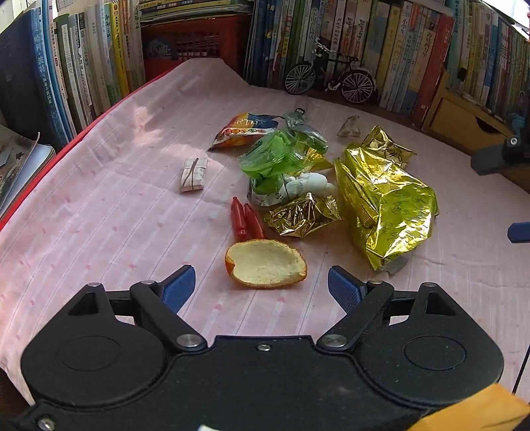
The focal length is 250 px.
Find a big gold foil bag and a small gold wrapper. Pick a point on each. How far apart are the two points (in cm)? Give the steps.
Big gold foil bag: pixel (384, 202), depth ≈ 20.3 cm
Small gold wrapper: pixel (301, 215), depth ≈ 21.7 cm
Offset in the image plane ≈ 7.5 cm
Depth offset = 21.7 - 20.3 = 1.4 cm
Distance = sqrt(offset in the image plane^2 + depth offset^2) = sqrt(7.5^2 + 1.4^2) = 7.6 cm
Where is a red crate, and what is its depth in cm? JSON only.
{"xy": [199, 43], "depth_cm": 38.2}
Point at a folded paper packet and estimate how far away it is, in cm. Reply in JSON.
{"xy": [193, 174], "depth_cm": 25.0}
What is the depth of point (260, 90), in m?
0.41
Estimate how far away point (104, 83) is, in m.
0.34
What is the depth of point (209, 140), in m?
0.31
